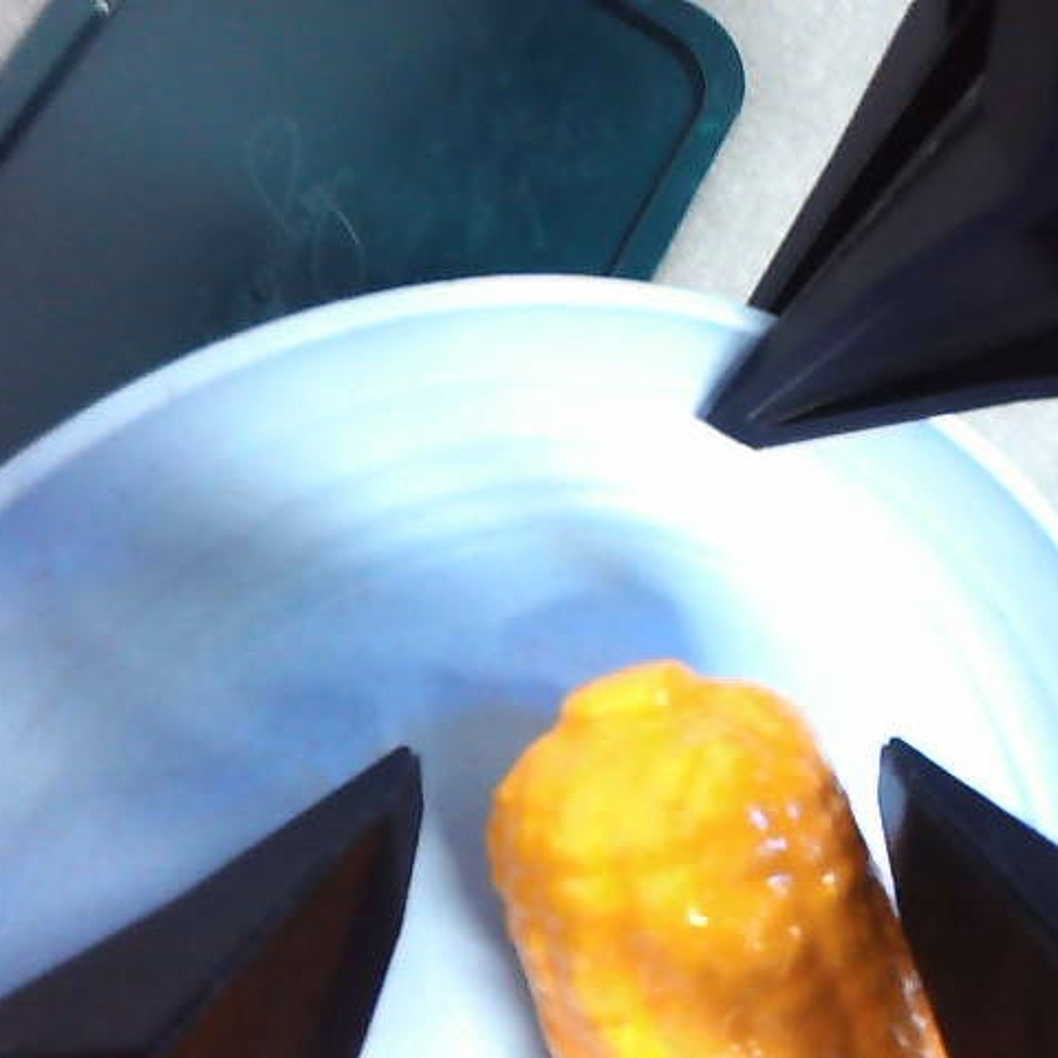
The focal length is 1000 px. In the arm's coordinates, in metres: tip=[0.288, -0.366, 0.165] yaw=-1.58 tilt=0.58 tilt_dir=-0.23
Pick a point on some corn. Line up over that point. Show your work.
Corn: at (693, 904)
Going straight down, the gripper lands at: (661, 770)
Offset right in the picture ≈ 0.000 m
Offset up in the picture ≈ -0.014 m
Picture right, in the arm's axes = (cos(yaw), sin(yaw)) = (cos(-1.58), sin(-1.58)) = (-0.009, -1.000)
Picture up, in the arm's axes = (-sin(yaw), cos(yaw)) = (1.000, -0.009)
Move = offset right × picture right + offset up × picture up = 0.000 × (-0.009, -1.000) + (-0.014) × (1.000, -0.009) = (-0.014, 0.000) m
Target = tip + move = (0.288, -0.366) + (-0.014, 0.000) = (0.274, -0.366) m
Distance to move = √((-0.014)² + 0.000²) = 0.014 m
Already lined up (within 0.02 m)? 0.014 < 0.02, so yes
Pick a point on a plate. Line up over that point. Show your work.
Plate: at (265, 640)
Going straight down, the gripper lands at: (661, 770)
Offset right in the picture ≈ -0.055 m
Offset up in the picture ≈ 0.018 m
Picture right, in the arm's axes = (cos(yaw), sin(yaw)) = (cos(-1.58), sin(-1.58)) = (-0.009, -1.000)
Picture up, in the arm's axes = (-sin(yaw), cos(yaw)) = (1.000, -0.009)
Move = offset right × picture right + offset up × picture up = -0.055 × (-0.009, -1.000) + 0.018 × (1.000, -0.009) = (0.018, 0.055) m
Target = tip + move = (0.288, -0.366) + (0.018, 0.055) = (0.306, -0.311) m
Distance to move = √(0.018² + 0.055²) = 0.058 m
Already lined up (within 0.02 m)? 0.058 ≥ 0.02, so no
